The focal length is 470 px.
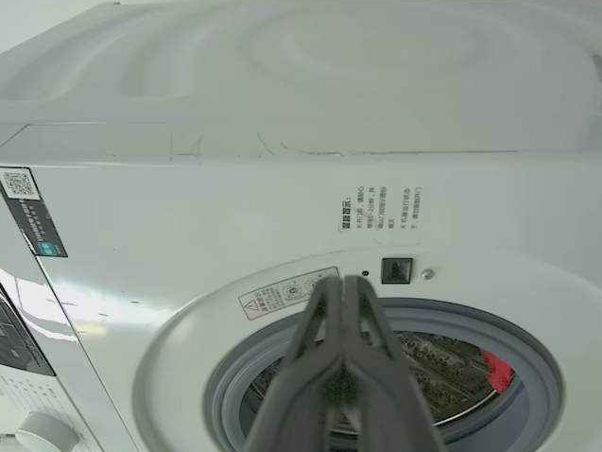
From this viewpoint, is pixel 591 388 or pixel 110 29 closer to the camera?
pixel 591 388

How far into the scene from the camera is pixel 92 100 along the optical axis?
13.66 inches

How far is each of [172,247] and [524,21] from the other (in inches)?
18.39

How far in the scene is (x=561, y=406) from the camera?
0.41 metres

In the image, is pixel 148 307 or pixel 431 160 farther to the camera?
pixel 148 307

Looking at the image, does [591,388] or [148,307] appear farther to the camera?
[591,388]

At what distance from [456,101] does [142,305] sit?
25.9 cm

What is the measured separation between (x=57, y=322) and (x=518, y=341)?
0.36 meters

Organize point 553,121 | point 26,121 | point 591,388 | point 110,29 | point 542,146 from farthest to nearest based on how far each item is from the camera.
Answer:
1. point 110,29
2. point 591,388
3. point 26,121
4. point 553,121
5. point 542,146

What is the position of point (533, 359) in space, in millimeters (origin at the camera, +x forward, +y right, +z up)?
(367, 194, -112)

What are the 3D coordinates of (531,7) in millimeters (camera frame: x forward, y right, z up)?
(600, 300, 286)

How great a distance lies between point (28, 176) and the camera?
0.28 meters

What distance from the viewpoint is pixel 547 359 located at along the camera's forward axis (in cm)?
37.4

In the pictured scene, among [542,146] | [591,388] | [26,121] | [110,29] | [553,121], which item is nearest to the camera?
[542,146]

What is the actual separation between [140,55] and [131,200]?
21.4cm

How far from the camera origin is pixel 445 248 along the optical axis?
0.29m

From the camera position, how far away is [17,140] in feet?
0.98

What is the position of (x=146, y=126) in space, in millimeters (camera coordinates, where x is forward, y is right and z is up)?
(305, -97, 62)

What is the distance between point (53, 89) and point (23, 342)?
20.1 cm

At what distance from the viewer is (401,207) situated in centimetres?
27.2

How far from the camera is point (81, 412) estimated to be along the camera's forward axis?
0.43 meters

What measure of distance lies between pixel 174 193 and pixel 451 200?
0.16m

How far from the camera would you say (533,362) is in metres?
0.37
